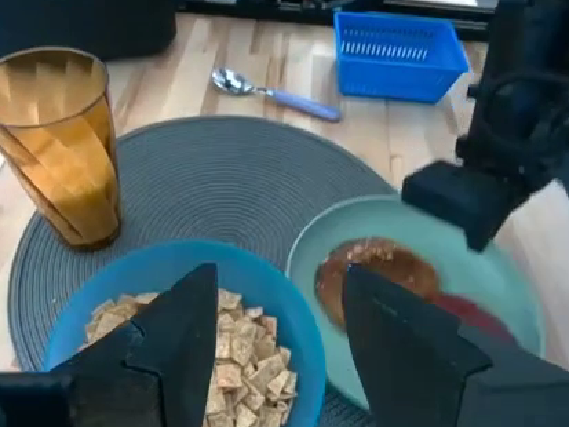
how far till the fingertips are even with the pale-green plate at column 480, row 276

~9.9 in.

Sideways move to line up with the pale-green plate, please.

Right: 7.9 in.

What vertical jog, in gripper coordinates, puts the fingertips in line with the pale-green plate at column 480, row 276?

Down: 5.4 in.

